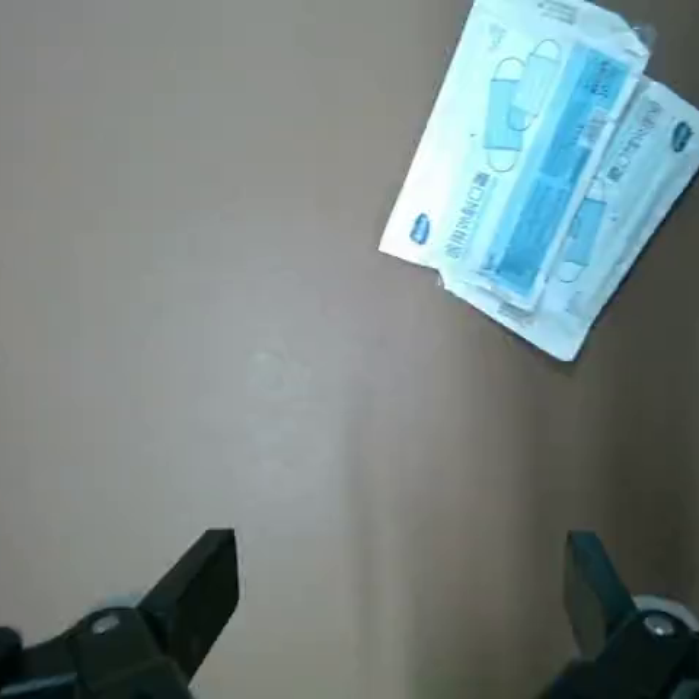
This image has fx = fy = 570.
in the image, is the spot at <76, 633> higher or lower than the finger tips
lower
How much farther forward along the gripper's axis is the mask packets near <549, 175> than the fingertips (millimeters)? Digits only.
344
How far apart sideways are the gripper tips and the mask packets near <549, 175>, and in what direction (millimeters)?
right by 99
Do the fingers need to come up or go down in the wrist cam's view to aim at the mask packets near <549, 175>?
up
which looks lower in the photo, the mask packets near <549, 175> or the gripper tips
the gripper tips
